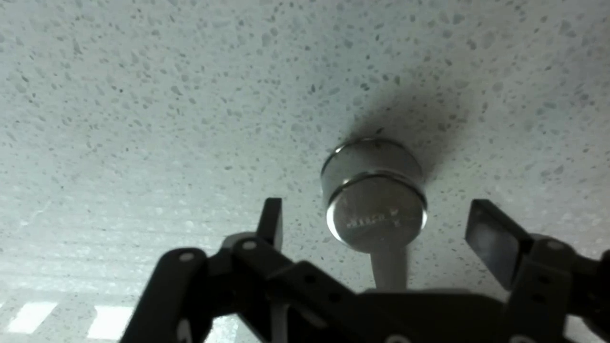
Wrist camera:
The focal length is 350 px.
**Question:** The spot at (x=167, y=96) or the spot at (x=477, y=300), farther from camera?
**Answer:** The spot at (x=167, y=96)

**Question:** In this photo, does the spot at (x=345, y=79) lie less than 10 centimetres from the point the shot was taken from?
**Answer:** No

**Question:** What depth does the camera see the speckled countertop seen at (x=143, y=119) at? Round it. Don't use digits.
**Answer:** Eighteen centimetres

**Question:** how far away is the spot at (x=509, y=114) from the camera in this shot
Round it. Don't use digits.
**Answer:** Seventeen centimetres

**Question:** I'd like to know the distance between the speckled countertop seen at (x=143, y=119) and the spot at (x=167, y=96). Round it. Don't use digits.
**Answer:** Two centimetres

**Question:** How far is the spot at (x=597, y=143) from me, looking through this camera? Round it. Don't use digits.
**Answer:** Seventeen centimetres

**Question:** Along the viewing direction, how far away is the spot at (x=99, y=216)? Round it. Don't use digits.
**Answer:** Twenty-one centimetres

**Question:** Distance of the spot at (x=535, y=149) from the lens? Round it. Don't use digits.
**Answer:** Eighteen centimetres

